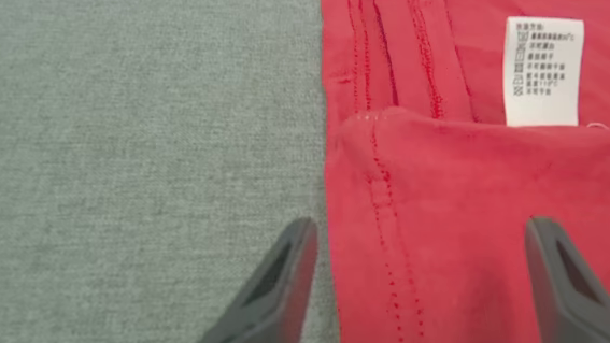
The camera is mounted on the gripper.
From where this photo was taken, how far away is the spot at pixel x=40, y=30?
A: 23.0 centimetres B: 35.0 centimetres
A
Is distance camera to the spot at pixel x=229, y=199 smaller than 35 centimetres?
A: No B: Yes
B
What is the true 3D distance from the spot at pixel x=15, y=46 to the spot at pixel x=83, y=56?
2.6 centimetres
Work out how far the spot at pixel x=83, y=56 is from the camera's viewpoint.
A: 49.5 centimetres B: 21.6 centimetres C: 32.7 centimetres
B
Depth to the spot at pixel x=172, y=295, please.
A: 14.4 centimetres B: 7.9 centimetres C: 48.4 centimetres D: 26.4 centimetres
A
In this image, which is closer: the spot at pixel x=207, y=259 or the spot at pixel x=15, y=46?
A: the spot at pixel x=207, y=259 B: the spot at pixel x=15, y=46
A
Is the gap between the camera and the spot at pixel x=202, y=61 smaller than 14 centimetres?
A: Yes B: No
B
